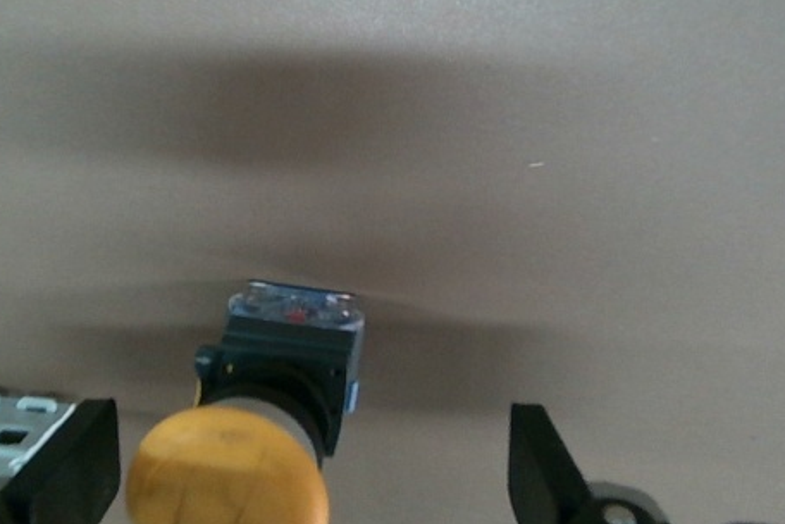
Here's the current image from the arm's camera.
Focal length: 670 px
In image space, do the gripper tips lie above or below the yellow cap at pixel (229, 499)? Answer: above
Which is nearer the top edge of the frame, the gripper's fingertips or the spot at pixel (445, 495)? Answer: the gripper's fingertips
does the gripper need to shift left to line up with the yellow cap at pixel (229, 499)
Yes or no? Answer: yes
